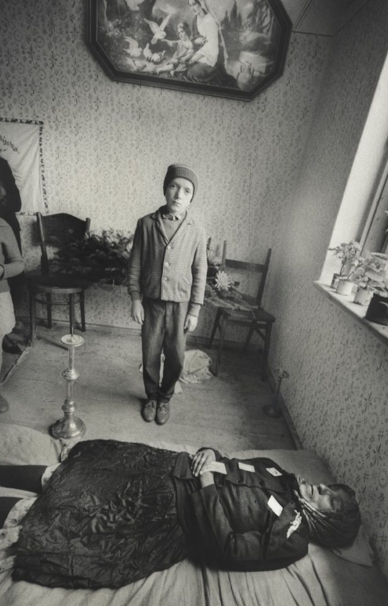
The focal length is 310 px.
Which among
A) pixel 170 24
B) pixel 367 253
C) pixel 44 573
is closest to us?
pixel 44 573

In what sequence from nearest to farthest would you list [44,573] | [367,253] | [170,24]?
1. [44,573]
2. [367,253]
3. [170,24]

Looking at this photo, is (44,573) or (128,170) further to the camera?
(128,170)

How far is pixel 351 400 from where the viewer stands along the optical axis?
1667mm

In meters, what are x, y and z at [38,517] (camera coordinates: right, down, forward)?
(-0.56, 0.78, 1.12)

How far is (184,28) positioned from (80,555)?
3501 mm

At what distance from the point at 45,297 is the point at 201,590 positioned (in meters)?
3.03

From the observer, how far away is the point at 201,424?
2216mm

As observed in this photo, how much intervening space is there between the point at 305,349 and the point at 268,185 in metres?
1.72

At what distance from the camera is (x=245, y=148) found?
9.88 feet

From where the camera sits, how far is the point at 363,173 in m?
1.98

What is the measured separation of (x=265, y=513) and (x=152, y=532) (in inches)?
17.1

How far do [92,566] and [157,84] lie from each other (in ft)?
11.0

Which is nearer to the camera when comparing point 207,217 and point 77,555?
point 77,555

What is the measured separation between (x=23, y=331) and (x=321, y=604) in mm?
2959

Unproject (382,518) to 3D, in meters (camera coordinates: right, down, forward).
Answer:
(0.80, 0.92, 1.30)

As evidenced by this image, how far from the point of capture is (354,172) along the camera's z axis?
6.48ft

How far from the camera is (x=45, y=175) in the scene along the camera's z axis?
308 centimetres

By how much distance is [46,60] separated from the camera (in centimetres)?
278

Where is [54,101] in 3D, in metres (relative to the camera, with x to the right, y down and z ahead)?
(-1.28, -1.84, 2.88)

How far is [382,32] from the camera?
190cm

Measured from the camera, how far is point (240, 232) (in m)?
3.25

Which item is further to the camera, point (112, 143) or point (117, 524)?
point (112, 143)
